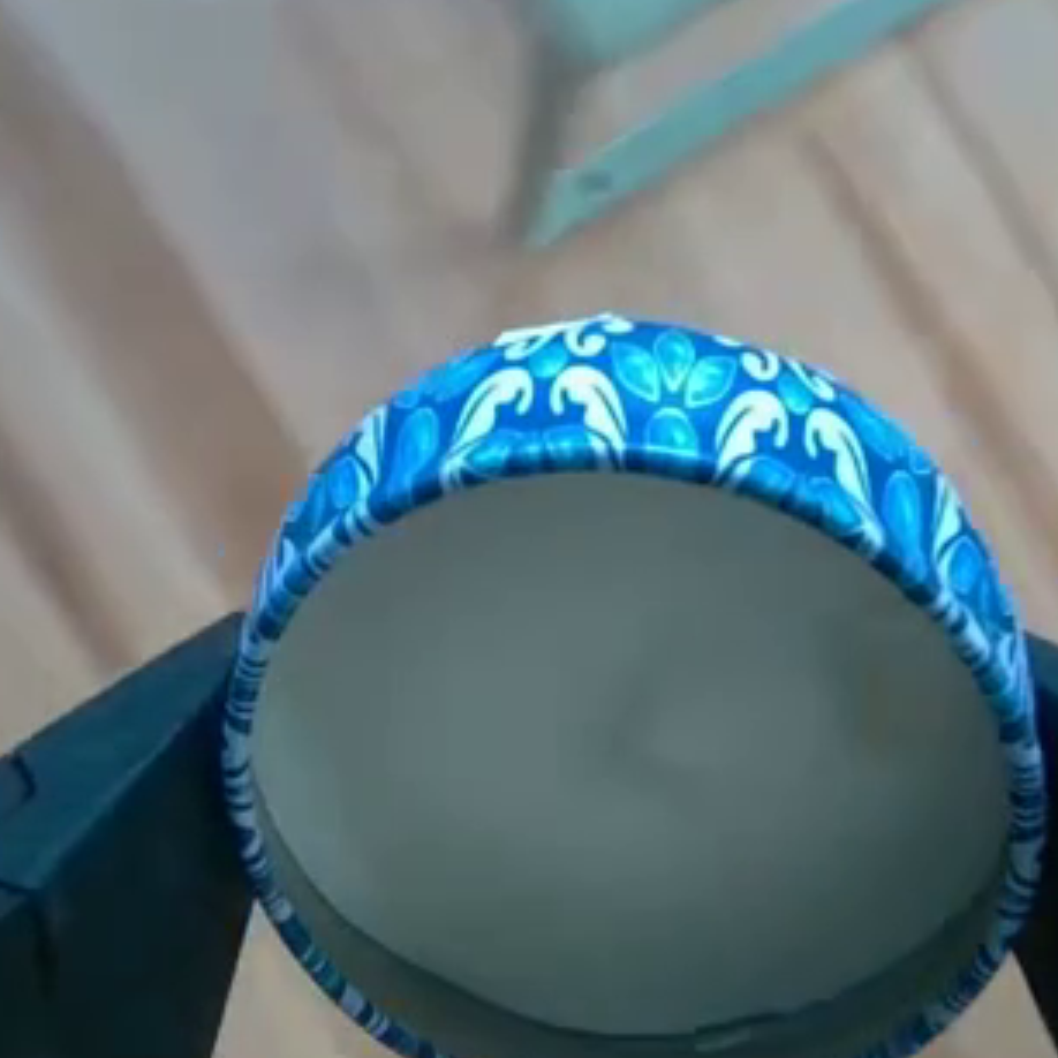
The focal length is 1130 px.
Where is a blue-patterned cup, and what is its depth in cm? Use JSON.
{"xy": [634, 786], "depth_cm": 9.5}
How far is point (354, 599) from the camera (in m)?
0.09
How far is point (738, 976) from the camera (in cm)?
9.8
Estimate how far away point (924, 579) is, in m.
0.07
